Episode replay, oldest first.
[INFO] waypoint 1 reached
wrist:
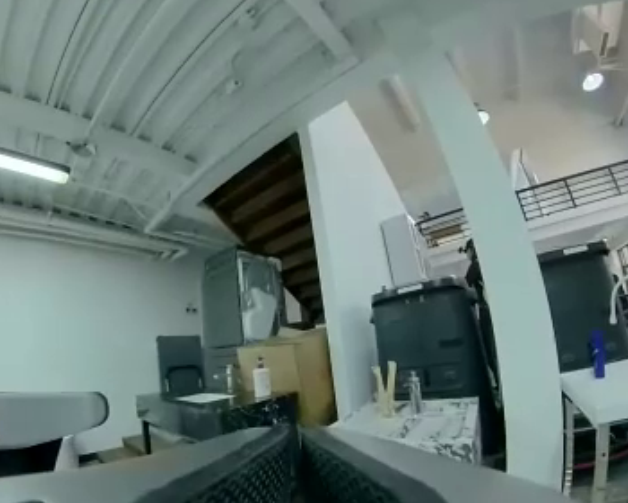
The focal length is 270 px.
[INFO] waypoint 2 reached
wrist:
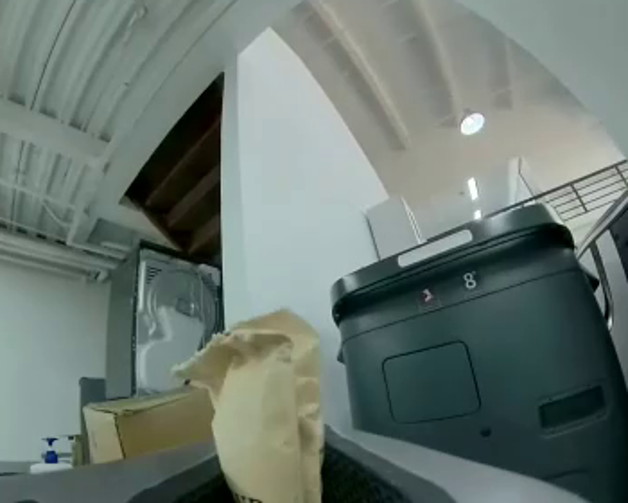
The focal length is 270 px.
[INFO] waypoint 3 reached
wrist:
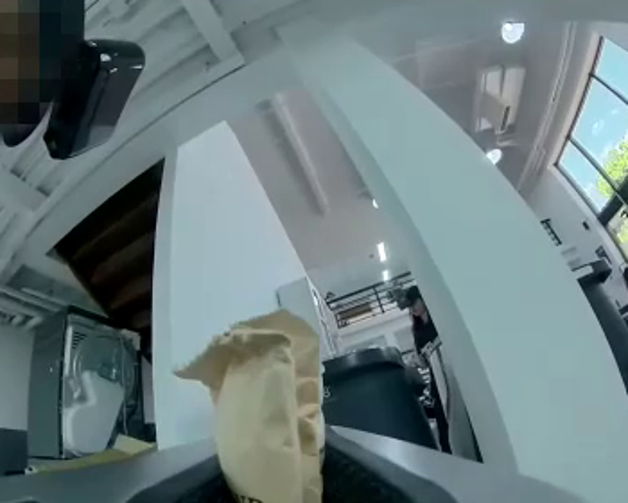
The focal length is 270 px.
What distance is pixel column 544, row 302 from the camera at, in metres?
0.34
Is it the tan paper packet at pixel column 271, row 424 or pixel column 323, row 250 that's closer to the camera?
tan paper packet at pixel column 271, row 424
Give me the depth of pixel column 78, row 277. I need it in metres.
1.84
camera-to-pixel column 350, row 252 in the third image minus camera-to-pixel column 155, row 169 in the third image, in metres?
4.42
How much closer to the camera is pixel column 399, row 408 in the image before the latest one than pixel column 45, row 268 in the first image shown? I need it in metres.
1.99
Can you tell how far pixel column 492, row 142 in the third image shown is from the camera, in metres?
5.51
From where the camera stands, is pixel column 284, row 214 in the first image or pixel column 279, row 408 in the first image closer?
pixel column 279, row 408 in the first image
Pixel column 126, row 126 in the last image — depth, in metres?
1.29
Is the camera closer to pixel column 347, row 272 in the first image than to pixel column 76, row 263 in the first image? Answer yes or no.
Yes
